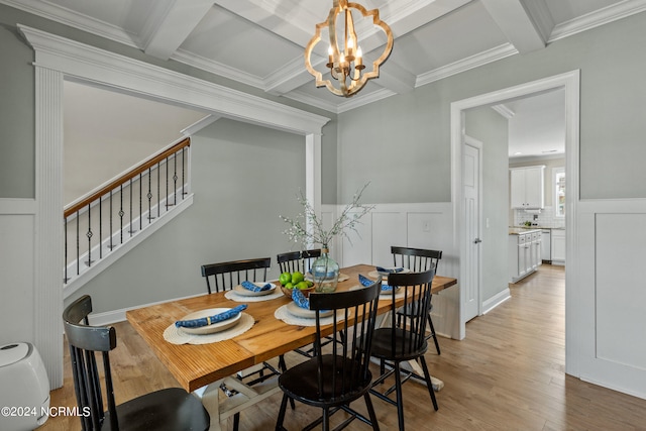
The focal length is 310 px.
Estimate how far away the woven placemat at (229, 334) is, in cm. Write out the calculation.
Endpoints: (163, 338), (254, 323)
Real size ~ 40.0 cm
Apparent size = sqrt((254 - 163)**2 + (338 - 323)**2) = 92 px
Distance = focal length * real size / apparent size = 310 * 40.0 / 92 = 134.8 cm
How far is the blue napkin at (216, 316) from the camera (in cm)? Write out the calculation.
Endpoints: (176, 326), (246, 308)
Real size ~ 32.1 cm
Apparent size = sqrt((246 - 176)**2 + (326 - 308)**2) = 72 px
Distance = focal length * real size / apparent size = 310 * 32.1 / 72 = 138.2 cm
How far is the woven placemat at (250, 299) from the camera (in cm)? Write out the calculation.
Endpoints: (225, 296), (284, 294)
Real size ~ 36.6 cm
Apparent size = sqrt((284 - 225)**2 + (296 - 294)**2) = 59 px
Distance = focal length * real size / apparent size = 310 * 36.6 / 59 = 192.3 cm
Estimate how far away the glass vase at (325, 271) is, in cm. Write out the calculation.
Endpoints: (323, 244), (327, 292)
Real size ~ 29.5 cm
Apparent size = sqrt((327 - 323)**2 + (292 - 244)**2) = 48 px
Distance = focal length * real size / apparent size = 310 * 29.5 / 48 = 190.5 cm
